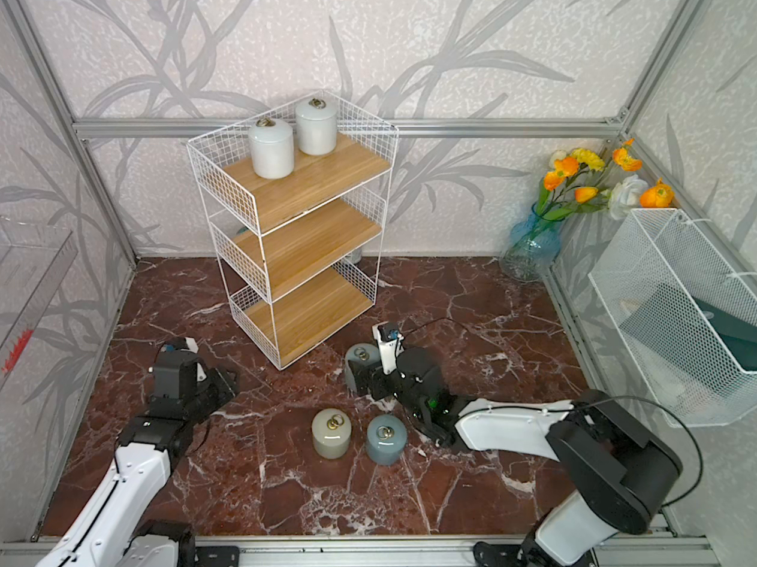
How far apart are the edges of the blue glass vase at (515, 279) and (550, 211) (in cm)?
19.9
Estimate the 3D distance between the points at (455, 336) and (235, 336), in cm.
53.0
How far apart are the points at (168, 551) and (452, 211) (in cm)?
97.9
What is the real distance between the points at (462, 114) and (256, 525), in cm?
93.3
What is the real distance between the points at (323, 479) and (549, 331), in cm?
65.4
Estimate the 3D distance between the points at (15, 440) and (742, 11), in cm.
144.8
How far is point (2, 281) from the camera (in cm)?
75.3
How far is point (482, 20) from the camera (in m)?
0.824
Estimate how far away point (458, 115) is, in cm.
96.9
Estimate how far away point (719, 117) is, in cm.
75.8
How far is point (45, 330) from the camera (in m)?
0.918
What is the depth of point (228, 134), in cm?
77.7
